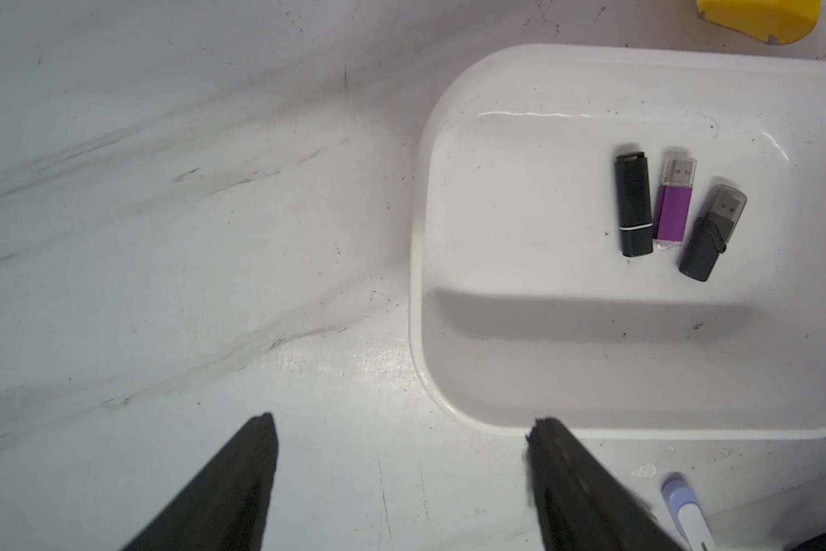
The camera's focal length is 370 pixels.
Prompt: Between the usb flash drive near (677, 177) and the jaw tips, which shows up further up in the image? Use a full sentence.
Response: In the image, the usb flash drive near (677, 177) appears further up.

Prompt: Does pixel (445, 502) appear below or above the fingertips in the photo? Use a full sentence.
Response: In the photo, pixel (445, 502) is below the fingertips.

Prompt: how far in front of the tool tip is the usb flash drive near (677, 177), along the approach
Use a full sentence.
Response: Only counting the approach direction, the usb flash drive near (677, 177) is forward of the fingertip plane by 14.5 centimeters.

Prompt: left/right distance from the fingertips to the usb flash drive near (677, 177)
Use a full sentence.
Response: The lateral offset of the usb flash drive near (677, 177) from the gripper fingertips is 15.9 centimeters right.

